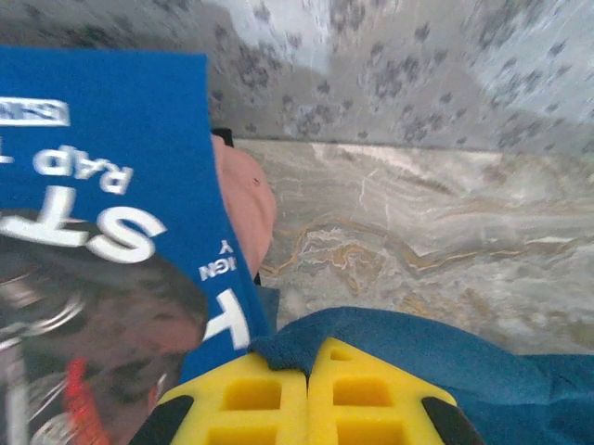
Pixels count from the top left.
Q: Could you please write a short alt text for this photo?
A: A yellow gripper holds dark blue fabric near a printed blue item on a marbled surface.
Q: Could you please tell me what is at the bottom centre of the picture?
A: Yellow gripper fingers
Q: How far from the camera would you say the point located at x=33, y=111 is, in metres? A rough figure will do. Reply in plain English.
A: Depth: 0.16 m.
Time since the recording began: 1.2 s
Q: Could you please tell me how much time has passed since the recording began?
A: 1.2 seconds have passed since the recording began.
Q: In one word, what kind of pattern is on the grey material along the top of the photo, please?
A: Floral
